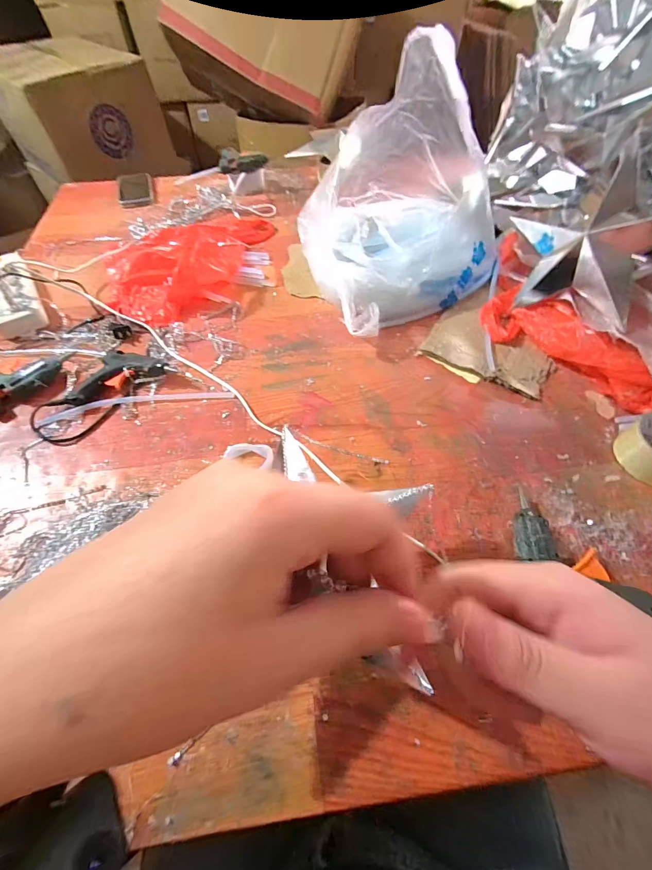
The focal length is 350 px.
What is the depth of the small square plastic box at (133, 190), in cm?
86.2
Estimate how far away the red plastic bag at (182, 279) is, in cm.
66.0
